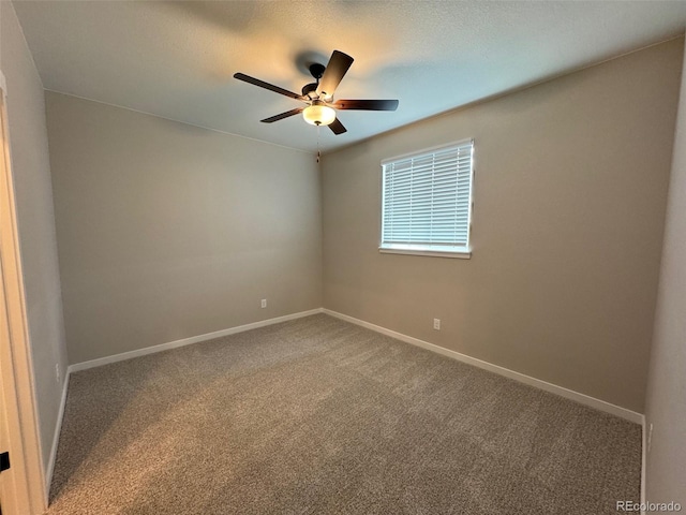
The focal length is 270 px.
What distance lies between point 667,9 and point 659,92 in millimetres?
482

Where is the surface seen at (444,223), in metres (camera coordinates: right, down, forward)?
(1.09, -0.36, 2.92)

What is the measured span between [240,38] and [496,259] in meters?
2.63

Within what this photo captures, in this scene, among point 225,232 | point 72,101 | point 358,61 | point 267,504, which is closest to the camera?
point 267,504

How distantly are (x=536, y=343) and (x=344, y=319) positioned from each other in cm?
245

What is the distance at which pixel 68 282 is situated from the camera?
255 centimetres

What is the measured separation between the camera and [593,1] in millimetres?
1418

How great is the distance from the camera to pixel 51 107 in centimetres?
239

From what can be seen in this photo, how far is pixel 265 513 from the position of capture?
50.8 inches

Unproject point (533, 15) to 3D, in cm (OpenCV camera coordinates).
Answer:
(106, -134, 151)

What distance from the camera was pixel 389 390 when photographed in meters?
2.31

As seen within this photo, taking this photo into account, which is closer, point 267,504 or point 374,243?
point 267,504

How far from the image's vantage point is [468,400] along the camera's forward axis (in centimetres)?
216

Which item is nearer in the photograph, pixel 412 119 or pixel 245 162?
pixel 412 119

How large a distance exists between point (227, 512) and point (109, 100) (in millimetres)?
3397

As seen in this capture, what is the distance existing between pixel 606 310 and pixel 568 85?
170cm

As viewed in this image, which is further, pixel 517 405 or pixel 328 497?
pixel 517 405

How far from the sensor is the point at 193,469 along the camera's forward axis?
153cm

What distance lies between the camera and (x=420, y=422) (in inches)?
75.5

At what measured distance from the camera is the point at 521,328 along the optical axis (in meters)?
2.41

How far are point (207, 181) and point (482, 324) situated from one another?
345 cm

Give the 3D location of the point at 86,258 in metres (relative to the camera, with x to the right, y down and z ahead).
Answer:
(-2.47, 0.01, 2.63)

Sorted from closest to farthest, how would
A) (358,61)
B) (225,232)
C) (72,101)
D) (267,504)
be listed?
(267,504), (358,61), (72,101), (225,232)
